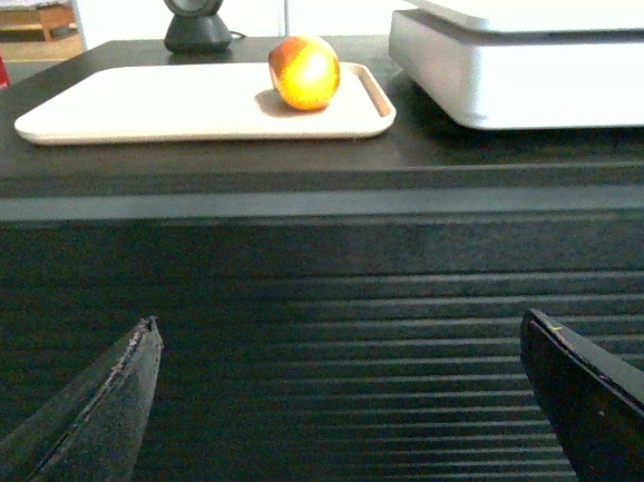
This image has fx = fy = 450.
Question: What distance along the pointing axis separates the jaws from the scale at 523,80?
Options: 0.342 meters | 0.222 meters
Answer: 0.222 meters

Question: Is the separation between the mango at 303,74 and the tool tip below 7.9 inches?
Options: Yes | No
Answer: No

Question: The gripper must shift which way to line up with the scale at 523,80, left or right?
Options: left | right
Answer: right

